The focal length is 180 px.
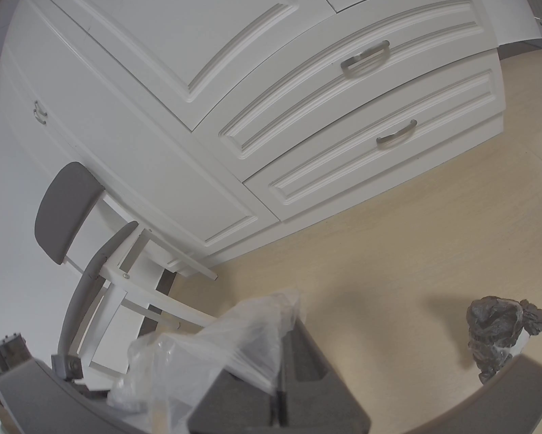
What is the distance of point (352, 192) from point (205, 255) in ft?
2.13

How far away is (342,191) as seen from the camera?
1.519ft

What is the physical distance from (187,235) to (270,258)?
35.1 centimetres

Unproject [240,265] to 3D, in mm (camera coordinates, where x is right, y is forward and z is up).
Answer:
(-125, 710, -199)

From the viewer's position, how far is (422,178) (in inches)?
15.36

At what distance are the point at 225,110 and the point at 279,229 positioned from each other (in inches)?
15.92

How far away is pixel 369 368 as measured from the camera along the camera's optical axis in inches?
9.06

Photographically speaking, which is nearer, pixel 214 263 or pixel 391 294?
pixel 391 294

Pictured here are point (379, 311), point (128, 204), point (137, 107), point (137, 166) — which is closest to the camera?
point (379, 311)

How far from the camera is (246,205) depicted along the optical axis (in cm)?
53.5

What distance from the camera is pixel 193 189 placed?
0.51 metres

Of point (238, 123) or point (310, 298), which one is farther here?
point (310, 298)

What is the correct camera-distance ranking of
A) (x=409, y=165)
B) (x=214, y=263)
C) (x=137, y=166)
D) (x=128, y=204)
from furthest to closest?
(x=214, y=263) → (x=128, y=204) → (x=137, y=166) → (x=409, y=165)

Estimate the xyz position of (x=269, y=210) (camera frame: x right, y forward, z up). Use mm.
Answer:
(-5, 541, 19)

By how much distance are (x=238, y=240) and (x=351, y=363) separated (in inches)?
20.87

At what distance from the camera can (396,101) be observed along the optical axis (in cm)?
28.3

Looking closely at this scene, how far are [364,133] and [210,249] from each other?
688mm

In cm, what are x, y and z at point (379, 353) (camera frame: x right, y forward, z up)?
(20.0, 23.8, -25.0)

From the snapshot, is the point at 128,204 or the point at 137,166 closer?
the point at 137,166

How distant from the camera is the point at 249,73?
287 millimetres

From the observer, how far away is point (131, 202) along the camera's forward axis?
0.57m

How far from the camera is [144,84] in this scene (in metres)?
0.29

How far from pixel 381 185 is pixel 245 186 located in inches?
15.19
